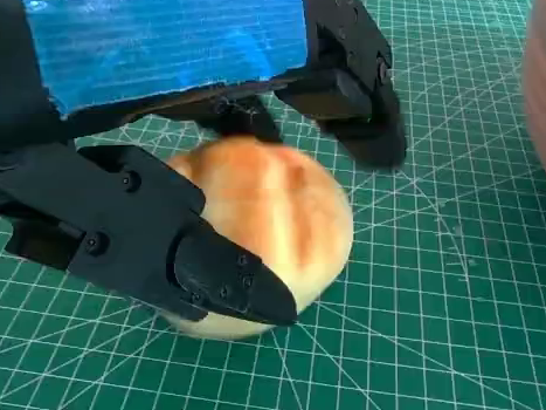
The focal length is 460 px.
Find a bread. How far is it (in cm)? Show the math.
Position in the image: (276, 203)
Edge pixels: (214, 142), (341, 269)
Apparent size = sqrt((341 - 214)**2 + (269 - 142)**2) = 180 px
Physical size ~ 5.9 cm
Depth = focal length * physical size / apparent size = 460 * 5.9 / 180 = 15.1 cm
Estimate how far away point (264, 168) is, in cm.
14.7
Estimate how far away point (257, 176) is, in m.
0.144
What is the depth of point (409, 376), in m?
0.154
